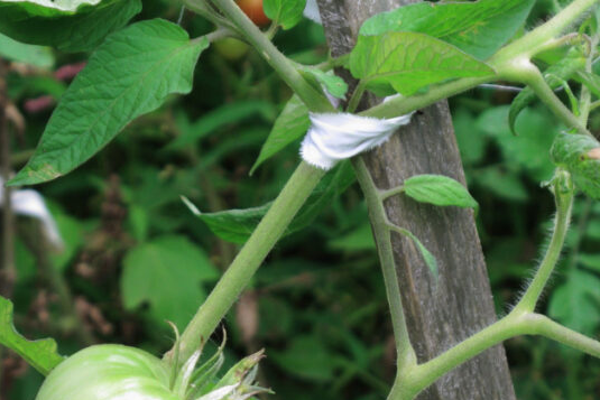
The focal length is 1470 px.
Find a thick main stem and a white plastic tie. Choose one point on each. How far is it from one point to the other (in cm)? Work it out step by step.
Thick main stem: pixel (249, 259), depth ≈ 49.6 cm
White plastic tie: pixel (345, 136), depth ≈ 49.5 cm
Difference in the image plane ≈ 5.3 cm
Depth difference = 49.6 − 49.5 = 0.1 cm
Distance = √(difference in the image plane² + depth difference²) = √(5.3² + 0.1²) = 5.3 cm
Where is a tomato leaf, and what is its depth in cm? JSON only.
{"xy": [114, 94], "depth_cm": 48.7}
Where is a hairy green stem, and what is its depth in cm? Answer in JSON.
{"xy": [387, 263], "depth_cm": 50.5}
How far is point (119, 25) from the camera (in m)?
0.49
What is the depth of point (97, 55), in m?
0.48
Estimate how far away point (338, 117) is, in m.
0.50
